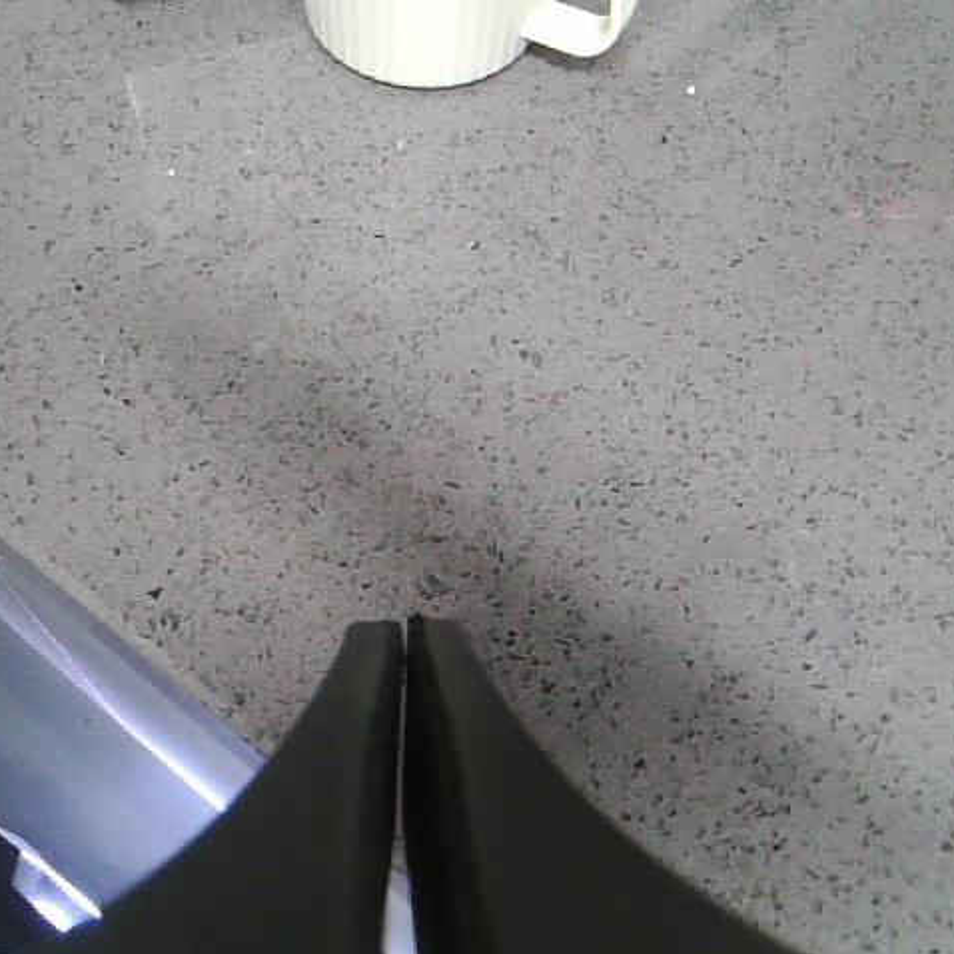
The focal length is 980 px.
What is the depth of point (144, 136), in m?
0.291
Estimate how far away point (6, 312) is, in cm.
26.1
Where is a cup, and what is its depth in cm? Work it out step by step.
Position in the image: (400, 40)
Endpoints: (322, 43), (611, 43)
Size in pixels = 611 − 322 = 289 px
True size ≈ 8.8 cm
Distance from the camera = focal length × true size / size in pixels = 980 × 8.8 / 289 = 29.8 cm
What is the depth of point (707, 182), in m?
0.292
